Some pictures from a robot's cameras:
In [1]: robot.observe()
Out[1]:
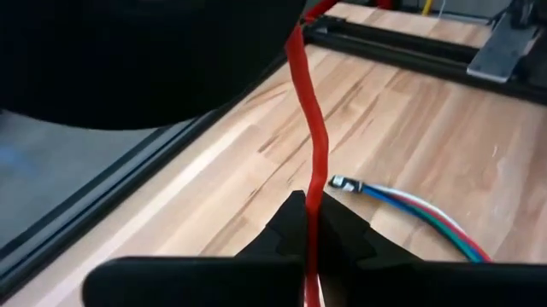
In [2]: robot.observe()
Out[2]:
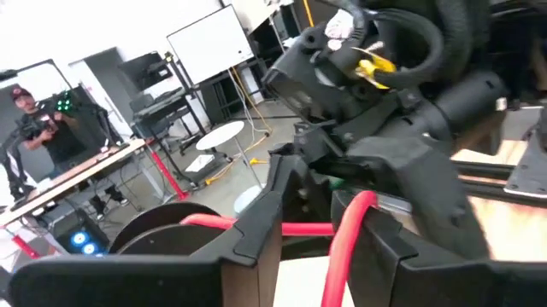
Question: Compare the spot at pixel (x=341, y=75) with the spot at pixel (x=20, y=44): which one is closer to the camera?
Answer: spot at pixel (x=341, y=75)

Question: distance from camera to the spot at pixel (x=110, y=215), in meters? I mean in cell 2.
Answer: 3.414

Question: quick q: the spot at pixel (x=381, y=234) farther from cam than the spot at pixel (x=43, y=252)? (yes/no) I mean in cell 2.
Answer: No

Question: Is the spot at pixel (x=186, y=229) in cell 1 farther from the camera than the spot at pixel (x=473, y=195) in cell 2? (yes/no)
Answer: No

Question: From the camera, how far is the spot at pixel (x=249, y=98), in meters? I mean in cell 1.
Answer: 0.468

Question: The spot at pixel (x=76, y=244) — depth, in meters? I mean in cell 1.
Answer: 0.335

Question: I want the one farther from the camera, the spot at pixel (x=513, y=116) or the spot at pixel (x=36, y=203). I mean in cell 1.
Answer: spot at pixel (x=36, y=203)

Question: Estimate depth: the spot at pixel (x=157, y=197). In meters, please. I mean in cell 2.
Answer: 3.365

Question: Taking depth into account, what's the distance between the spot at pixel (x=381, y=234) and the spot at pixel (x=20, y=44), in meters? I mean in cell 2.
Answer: 4.874

